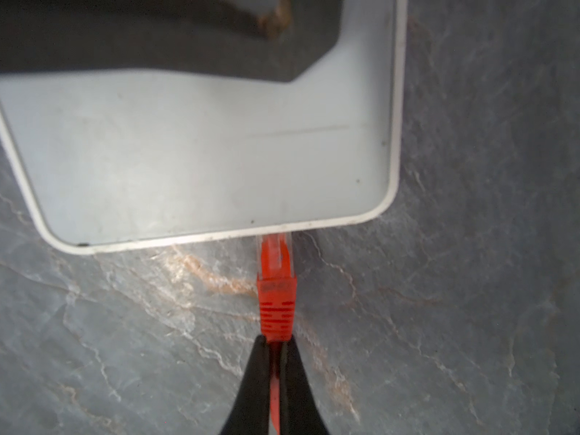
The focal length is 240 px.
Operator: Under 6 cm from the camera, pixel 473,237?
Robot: no
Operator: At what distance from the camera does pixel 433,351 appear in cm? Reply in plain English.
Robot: It's about 12.3 cm away.
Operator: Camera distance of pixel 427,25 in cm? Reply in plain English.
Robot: Estimated at 7.8 cm.
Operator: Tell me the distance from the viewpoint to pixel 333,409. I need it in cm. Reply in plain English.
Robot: Close to 13.0 cm.
